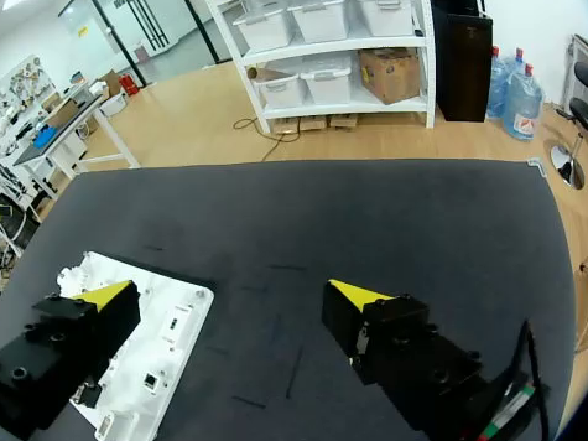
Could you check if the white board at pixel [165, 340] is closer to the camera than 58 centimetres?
yes
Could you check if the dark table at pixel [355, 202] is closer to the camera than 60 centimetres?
yes
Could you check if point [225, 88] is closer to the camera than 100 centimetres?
no
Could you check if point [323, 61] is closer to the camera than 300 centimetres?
yes
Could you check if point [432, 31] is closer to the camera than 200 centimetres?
yes
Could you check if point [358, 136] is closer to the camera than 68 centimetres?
no
